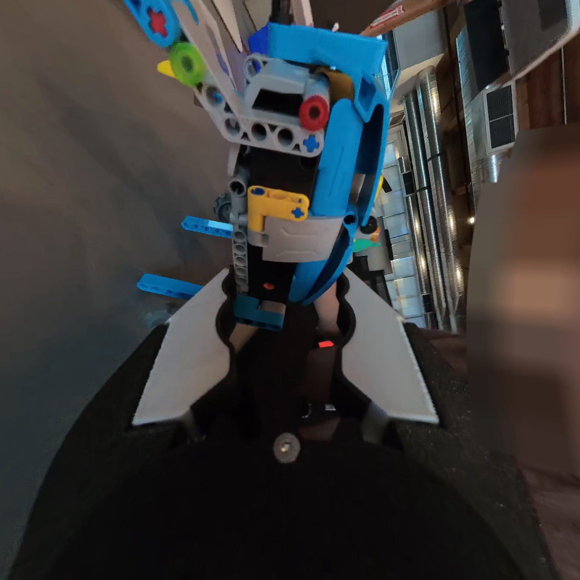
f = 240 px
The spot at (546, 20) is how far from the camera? Somewhere near 536 mm.
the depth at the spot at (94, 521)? That's 42 mm.
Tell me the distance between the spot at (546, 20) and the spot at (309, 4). Best guess: 565 mm.
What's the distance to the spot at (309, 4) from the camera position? Looks like 399 mm.
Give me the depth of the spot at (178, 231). I'd estimate 186 mm.
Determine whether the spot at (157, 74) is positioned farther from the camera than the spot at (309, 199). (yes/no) Yes.
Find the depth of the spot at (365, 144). It's 88 mm away.
